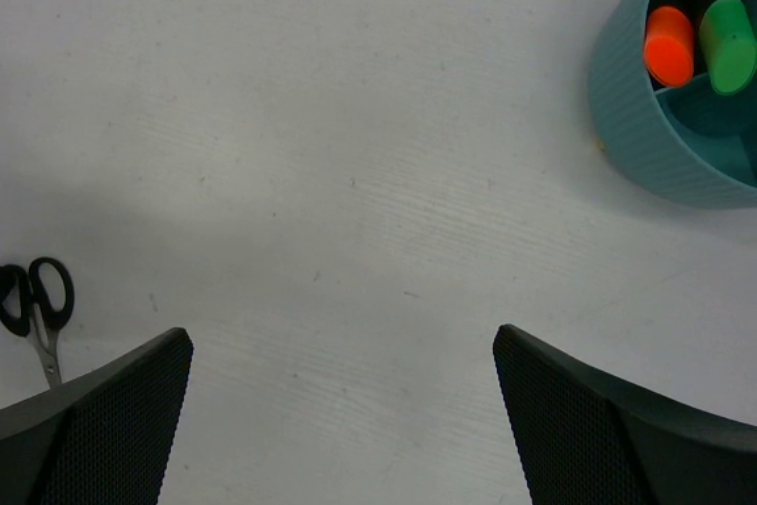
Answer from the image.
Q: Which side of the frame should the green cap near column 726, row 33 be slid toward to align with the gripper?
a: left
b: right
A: a
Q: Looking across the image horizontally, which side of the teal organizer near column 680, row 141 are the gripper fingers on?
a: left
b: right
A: a
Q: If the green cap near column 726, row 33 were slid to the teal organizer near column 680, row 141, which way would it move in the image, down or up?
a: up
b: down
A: b
